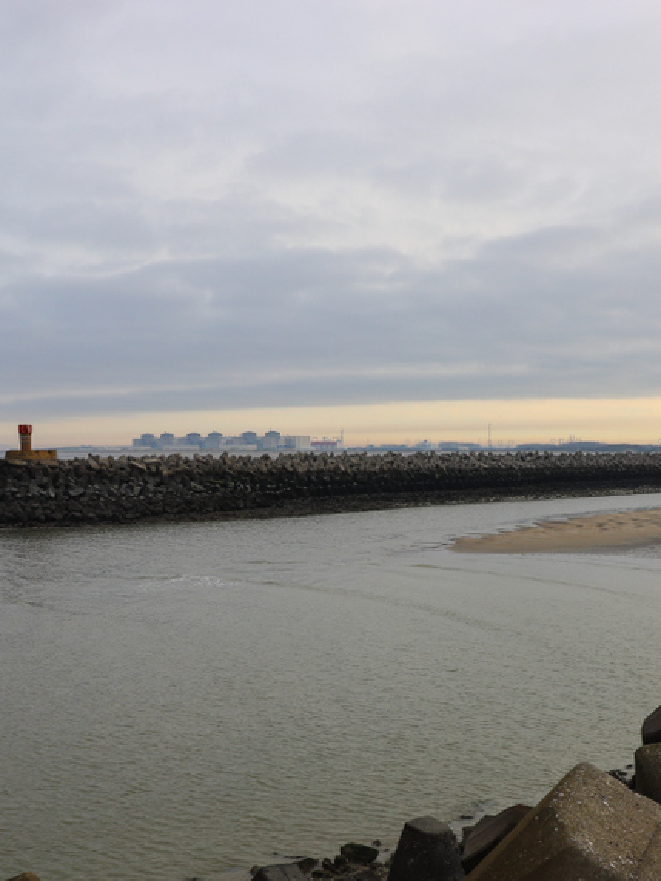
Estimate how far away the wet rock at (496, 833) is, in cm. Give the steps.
Opposite edges: (528, 805), (464, 870)
Actual size ≈ 37.2 cm
Size in pixels = sqrt((528 - 464)^2 + (870 - 805)^2) = 91 px
Focal length ≈ 900 px
Depth = focal length * actual size / size in pixels = 900 * 37.2 / 91 = 367.9 cm
